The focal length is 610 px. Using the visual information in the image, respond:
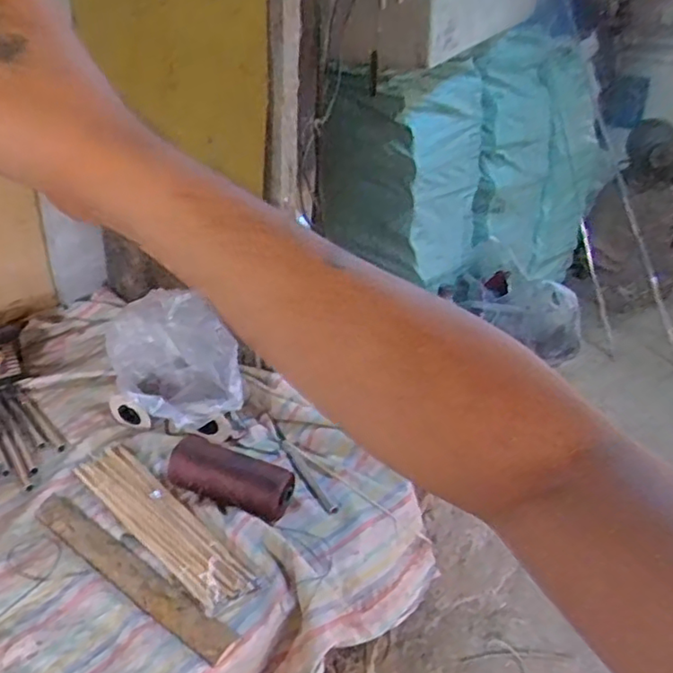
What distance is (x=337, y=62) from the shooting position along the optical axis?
3.175ft

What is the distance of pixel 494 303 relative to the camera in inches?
50.28

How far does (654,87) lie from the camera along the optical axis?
191.6cm

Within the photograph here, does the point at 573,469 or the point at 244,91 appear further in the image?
the point at 244,91

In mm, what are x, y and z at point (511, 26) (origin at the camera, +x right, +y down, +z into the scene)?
(342, -604, 1198)

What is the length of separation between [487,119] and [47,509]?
104.8 centimetres

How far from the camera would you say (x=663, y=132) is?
1438mm

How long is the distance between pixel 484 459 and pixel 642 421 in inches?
51.08

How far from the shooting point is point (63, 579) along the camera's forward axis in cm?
66.2

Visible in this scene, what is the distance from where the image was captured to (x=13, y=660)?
0.584m

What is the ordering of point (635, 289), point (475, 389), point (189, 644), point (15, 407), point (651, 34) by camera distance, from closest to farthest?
point (475, 389), point (189, 644), point (15, 407), point (635, 289), point (651, 34)

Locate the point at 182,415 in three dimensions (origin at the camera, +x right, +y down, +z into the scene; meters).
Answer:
(-0.205, 0.106, 0.818)

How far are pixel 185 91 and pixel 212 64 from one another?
66 mm

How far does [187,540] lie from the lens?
71.0 cm

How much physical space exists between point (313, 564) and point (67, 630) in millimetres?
256

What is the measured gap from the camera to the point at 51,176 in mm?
233

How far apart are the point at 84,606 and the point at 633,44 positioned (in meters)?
2.161

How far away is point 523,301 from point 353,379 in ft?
3.365

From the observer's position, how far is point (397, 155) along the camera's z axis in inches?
46.14

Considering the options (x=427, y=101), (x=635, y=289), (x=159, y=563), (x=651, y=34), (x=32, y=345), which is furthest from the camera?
(x=651, y=34)

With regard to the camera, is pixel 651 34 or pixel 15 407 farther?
pixel 651 34

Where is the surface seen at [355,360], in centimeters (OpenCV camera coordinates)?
(0.8, 1.0, 26.6)

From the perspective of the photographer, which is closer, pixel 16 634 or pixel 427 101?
pixel 16 634
